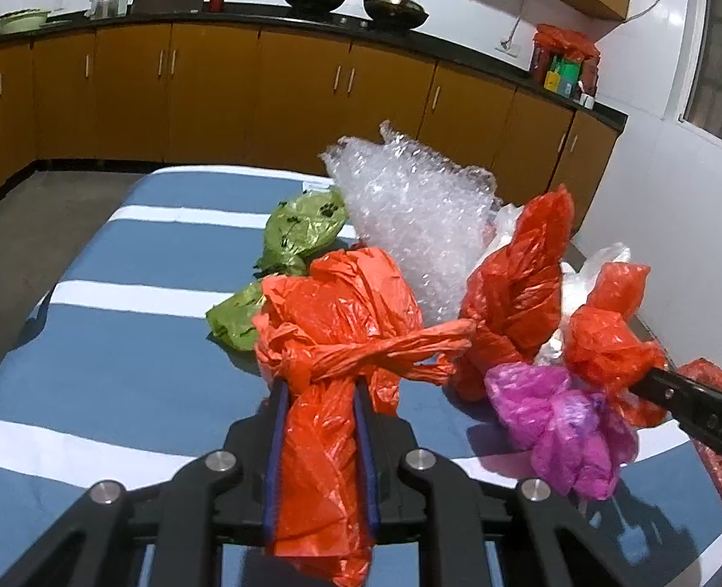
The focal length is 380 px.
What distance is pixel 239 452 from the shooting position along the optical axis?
0.079 m

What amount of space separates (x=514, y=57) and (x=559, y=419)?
239.5 cm

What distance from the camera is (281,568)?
0.127m

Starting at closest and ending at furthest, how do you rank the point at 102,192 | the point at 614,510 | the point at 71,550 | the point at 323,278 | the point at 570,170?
the point at 71,550 < the point at 323,278 < the point at 614,510 < the point at 102,192 < the point at 570,170

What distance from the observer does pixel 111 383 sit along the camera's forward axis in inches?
6.76

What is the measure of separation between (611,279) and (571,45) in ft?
7.368

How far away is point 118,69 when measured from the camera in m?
1.160

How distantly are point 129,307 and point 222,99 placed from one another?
4.787 ft

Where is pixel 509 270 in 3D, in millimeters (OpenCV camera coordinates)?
(85, -13, 205)

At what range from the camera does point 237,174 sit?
0.434 meters

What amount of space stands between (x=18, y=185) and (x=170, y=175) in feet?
5.433

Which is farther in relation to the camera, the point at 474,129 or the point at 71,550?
the point at 474,129

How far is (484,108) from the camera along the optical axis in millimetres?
1534

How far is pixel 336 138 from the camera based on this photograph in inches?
61.15

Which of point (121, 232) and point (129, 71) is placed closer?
point (121, 232)

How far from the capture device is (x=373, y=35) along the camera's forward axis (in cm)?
129.4

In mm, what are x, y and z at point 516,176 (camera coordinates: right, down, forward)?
(805, -589, 1767)

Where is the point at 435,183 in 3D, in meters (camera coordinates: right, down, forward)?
(0.061, -0.089, 0.298)

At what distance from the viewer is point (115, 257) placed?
0.259 m

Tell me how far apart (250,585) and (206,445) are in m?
0.073

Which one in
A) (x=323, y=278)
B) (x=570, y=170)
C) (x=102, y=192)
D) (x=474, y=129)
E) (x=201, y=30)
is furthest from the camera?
(x=570, y=170)

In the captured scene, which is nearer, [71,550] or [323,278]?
[71,550]

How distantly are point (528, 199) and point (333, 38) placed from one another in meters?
1.252
